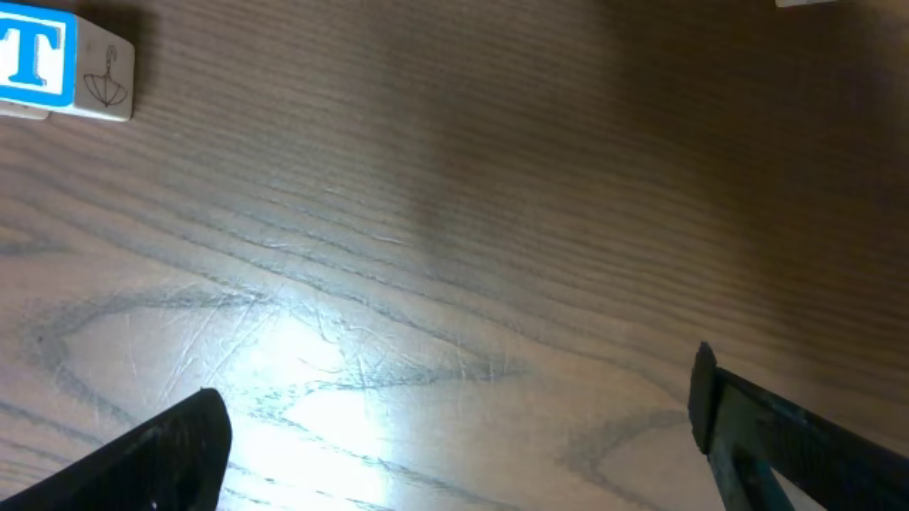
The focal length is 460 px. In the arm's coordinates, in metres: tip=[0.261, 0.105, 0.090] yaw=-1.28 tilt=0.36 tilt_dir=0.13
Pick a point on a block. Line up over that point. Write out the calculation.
Block: at (67, 63)
Spot straight below the gripper: (436, 317)
Offset right in the picture ≈ -0.121 m
Offset up in the picture ≈ 0.091 m
Picture right, in the arm's axes = (cos(yaw), sin(yaw)) = (cos(-1.28), sin(-1.28)) = (0.287, -0.958)
Picture up, in the arm's axes = (-sin(yaw), cos(yaw)) = (0.958, 0.287)
Move = offset right × picture right + offset up × picture up = -0.121 × (0.287, -0.958) + 0.091 × (0.958, 0.287) = (0.052, 0.142) m
Target = tip + move = (0.261, 0.105) + (0.052, 0.142) = (0.313, 0.247) m
Length of the move = √(0.052² + 0.142²) = 0.151 m
Lined up before the move (within 0.02 m)? 0.151 ≥ 0.02, so no
